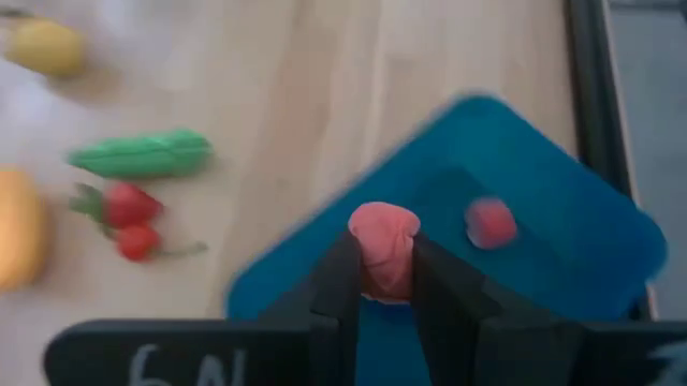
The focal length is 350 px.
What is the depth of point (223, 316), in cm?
22.7
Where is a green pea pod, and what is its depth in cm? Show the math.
Pixel: (167, 154)
Edge pixels: (77, 167), (210, 148)
Span in pixels = √((210 - 77)² + (167 - 148)²) = 134 px
True span ≈ 9.1 cm
Depth = focal length × true span / span in pixels = 350 × 9.1 / 134 = 23.8 cm
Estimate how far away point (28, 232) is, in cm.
22.8
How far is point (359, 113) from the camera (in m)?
0.273
